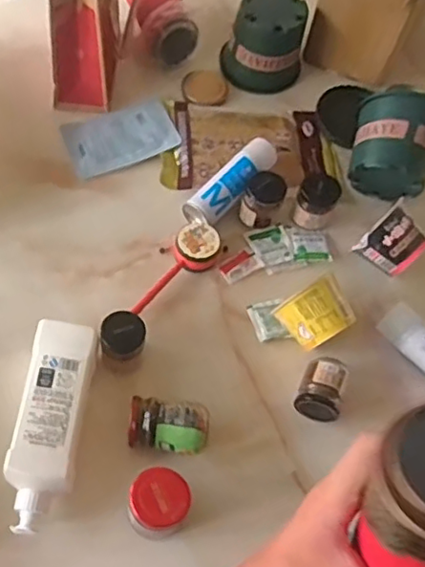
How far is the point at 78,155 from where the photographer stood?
97.6cm

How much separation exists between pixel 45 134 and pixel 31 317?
32.8cm

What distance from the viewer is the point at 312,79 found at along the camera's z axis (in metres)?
1.165

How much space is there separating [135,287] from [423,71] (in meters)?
0.728

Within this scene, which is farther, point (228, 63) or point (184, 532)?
point (228, 63)

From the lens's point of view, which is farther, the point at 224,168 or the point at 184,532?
the point at 224,168

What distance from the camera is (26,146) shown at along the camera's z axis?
3.221 feet

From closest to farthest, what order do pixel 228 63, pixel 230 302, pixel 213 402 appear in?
pixel 213 402 < pixel 230 302 < pixel 228 63

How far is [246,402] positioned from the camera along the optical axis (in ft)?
2.662

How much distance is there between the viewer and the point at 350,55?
113.8cm

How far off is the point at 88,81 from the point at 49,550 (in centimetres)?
71.2

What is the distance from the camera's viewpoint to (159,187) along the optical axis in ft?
3.101

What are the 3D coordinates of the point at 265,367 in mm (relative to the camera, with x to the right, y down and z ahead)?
(72, 120, 840)

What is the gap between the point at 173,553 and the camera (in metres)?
0.675

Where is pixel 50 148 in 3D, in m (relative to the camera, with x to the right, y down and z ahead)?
(-0.265, -0.212, 0.980)

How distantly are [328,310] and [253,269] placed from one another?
155 mm

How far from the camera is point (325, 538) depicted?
351mm

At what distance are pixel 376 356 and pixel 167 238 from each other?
1.167 ft

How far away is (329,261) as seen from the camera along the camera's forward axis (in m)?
0.932

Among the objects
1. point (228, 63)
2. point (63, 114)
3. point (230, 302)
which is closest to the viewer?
point (230, 302)

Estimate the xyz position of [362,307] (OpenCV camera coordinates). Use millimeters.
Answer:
(217, 41, 928)

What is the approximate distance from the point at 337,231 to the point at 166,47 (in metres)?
0.429

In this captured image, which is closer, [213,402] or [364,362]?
[213,402]
